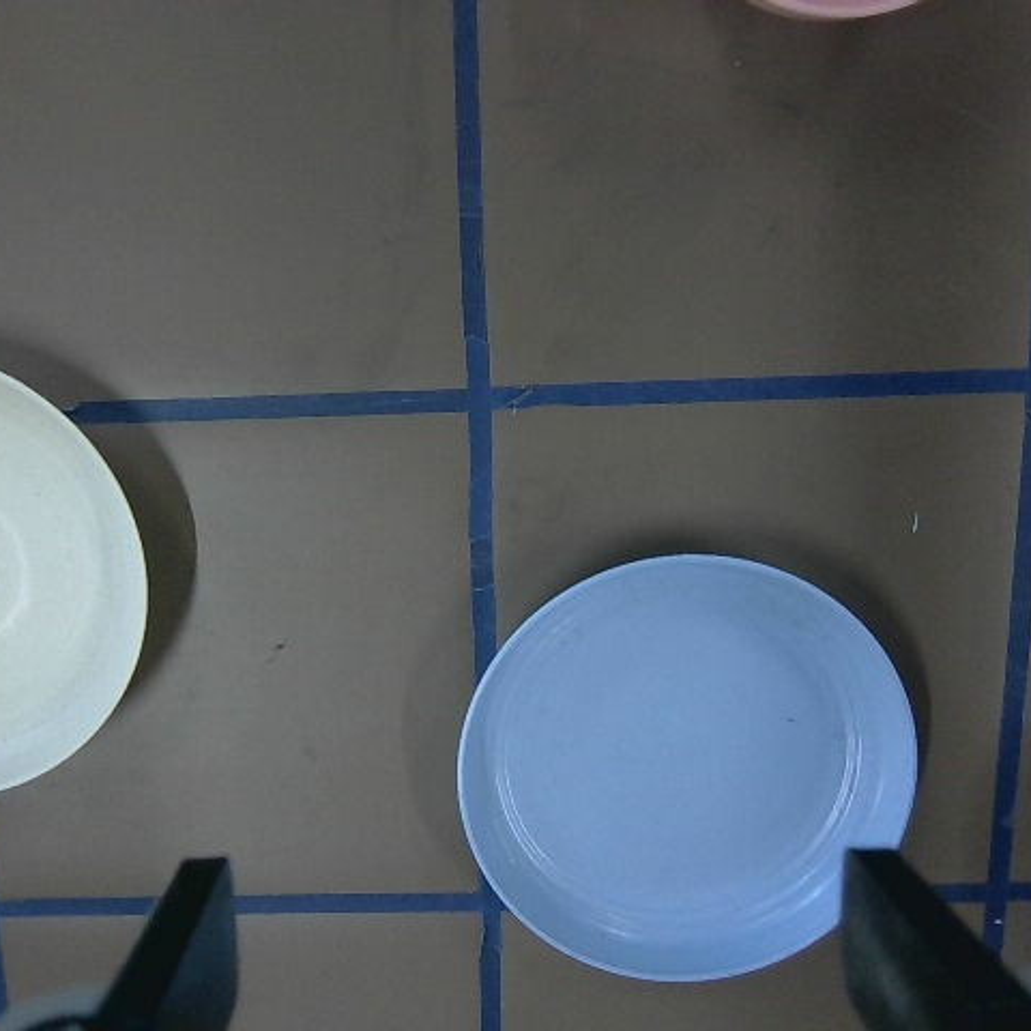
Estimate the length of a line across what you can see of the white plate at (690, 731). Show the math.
Real size ≈ 20.1 cm
Edges: (550, 941), (818, 591)
Size in pixels = √((818 - 550)² + (941 - 591)²) = 441 px
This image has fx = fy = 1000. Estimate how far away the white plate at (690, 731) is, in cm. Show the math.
Distance = focal length · real size / size in pixels = 1000 · 20.1 / 441 = 45.6 cm
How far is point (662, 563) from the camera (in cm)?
42.8
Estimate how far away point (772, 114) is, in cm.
41.2
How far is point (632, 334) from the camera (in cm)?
43.0
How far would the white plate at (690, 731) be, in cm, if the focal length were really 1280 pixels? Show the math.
Distance = focal length · real size / size in pixels = 1280 · 20.1 / 441 = 58.3 cm
